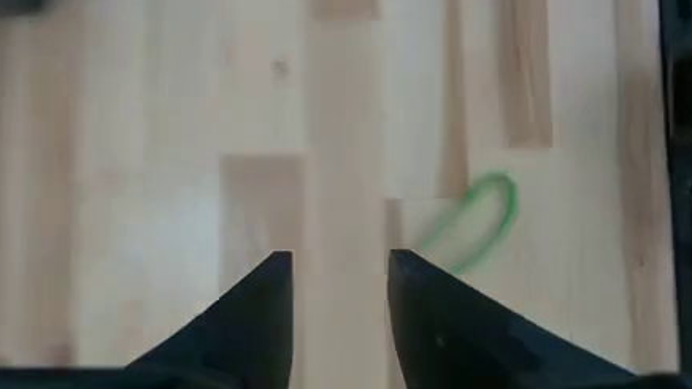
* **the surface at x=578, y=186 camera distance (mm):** 284
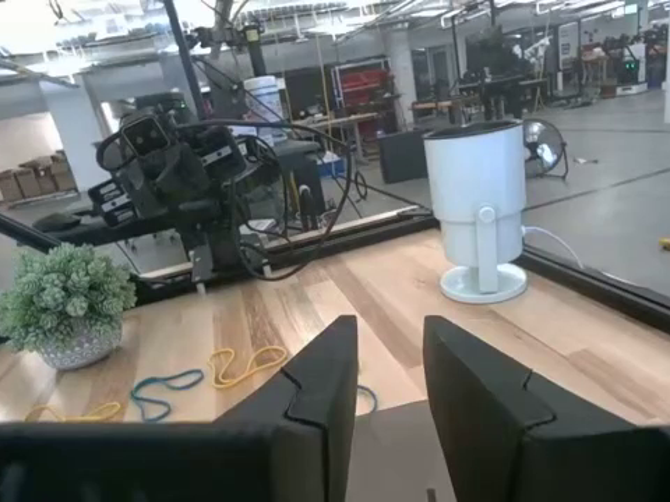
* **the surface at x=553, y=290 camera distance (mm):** 514
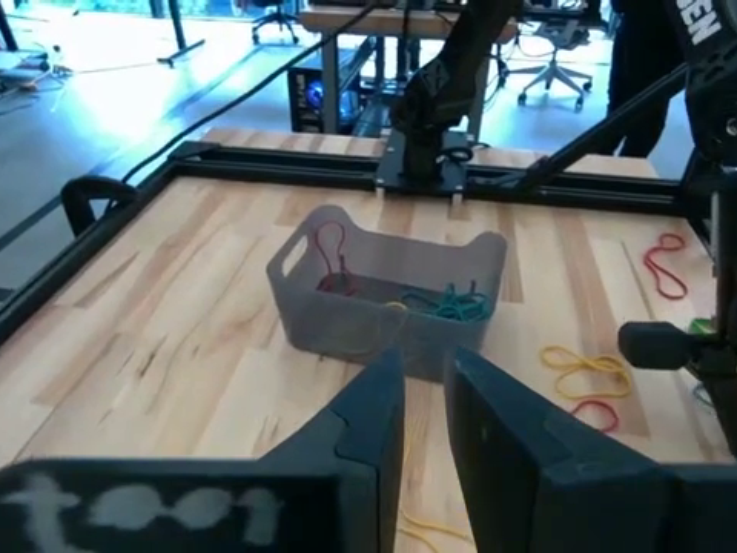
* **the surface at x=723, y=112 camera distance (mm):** 332
